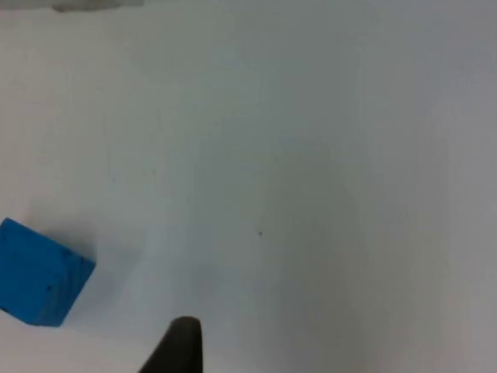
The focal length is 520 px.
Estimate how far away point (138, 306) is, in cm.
35.6
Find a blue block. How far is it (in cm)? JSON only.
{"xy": [25, 274], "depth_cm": 31.2}
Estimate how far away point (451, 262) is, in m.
0.354
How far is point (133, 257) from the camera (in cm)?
36.5
